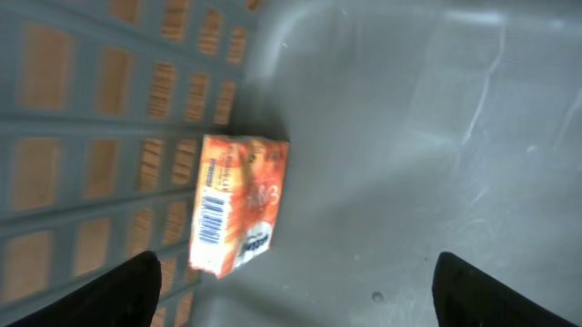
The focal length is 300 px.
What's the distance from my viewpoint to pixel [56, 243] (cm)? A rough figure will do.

That's 12 cm.

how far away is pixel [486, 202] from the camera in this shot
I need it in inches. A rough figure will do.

Around 6 in.

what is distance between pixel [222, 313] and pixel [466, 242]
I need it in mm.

175 mm or so.

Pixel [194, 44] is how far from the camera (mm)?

Roughly 147 mm.

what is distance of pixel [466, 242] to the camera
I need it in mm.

It's 162 mm away.

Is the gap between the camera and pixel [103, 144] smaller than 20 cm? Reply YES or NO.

YES.

